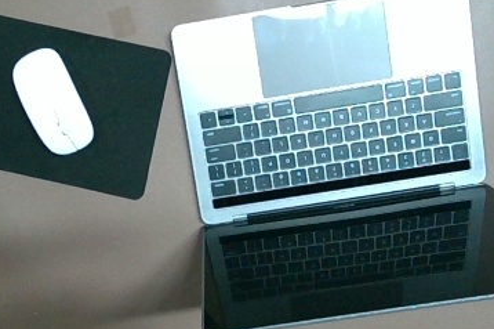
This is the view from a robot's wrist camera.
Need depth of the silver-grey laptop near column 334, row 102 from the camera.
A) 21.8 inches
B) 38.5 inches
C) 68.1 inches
A
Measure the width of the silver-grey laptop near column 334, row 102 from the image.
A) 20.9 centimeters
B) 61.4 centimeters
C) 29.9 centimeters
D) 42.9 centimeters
A
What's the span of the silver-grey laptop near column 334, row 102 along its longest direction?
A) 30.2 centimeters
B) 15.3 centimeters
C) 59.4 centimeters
A
